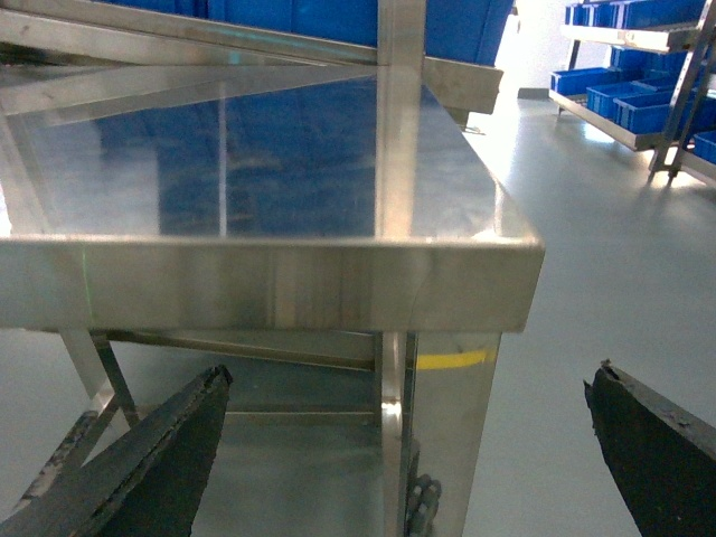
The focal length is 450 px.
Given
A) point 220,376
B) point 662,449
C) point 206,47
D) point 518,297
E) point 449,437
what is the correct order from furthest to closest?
point 206,47
point 449,437
point 518,297
point 220,376
point 662,449

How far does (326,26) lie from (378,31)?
0.368 feet

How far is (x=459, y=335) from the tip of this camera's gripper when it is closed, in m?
0.12

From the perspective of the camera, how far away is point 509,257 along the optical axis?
7.02 inches

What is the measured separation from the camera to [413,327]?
0.19 m

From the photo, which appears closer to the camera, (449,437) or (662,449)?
(662,449)

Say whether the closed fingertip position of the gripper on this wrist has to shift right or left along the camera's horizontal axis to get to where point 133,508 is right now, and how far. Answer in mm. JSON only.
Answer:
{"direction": "left", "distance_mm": 45}

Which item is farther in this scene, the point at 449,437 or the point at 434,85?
the point at 434,85

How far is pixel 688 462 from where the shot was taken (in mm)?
71

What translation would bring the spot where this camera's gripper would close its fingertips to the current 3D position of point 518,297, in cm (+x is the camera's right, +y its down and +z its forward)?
(5.5, -1.5, 8.5)

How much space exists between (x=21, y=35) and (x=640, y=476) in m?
0.87

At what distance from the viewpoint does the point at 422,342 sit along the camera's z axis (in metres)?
0.21

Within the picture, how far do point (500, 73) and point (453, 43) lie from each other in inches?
3.63

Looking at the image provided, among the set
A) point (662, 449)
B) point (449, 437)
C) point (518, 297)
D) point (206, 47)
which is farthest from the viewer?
point (206, 47)

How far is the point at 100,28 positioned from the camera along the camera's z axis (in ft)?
2.10

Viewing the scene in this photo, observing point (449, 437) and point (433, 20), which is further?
point (433, 20)

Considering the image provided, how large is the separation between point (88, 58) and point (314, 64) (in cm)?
34.1

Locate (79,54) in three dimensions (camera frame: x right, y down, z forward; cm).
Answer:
(-41.7, -33.1, 65.7)

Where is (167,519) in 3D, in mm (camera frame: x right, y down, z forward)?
(-35, 42, 79)

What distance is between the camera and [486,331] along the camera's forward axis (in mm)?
196

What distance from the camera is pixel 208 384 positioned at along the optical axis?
9.4 centimetres

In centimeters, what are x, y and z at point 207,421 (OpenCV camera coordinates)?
(-3.2, 2.9, 9.2)

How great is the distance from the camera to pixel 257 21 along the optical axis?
2.276 feet

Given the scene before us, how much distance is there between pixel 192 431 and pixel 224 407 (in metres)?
0.02

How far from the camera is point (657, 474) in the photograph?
0.08 metres

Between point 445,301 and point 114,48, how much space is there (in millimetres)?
702

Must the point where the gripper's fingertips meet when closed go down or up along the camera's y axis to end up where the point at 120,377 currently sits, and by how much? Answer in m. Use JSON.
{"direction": "down", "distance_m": 0.185}
